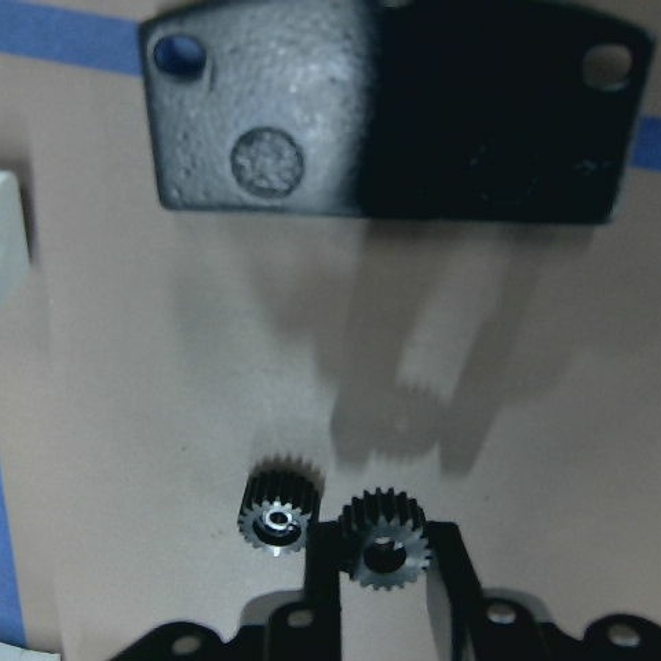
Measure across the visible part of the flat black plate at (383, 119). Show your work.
Real span ≈ 8.8 cm
Edges: (147, 100), (637, 115)
Span in the image = √((637 − 147)² + (115 − 100)²) = 490 px
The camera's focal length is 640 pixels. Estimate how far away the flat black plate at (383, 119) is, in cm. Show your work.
Depth = focal length × real span ÷ span in the image = 640 × 8.8 ÷ 490 = 11.5 cm
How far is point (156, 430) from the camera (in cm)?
17.0
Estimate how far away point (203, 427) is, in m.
0.169
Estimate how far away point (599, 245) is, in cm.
13.7
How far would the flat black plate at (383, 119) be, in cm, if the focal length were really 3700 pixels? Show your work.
Depth = focal length × real span ÷ span in the image = 3700 × 8.8 ÷ 490 = 66.4 cm
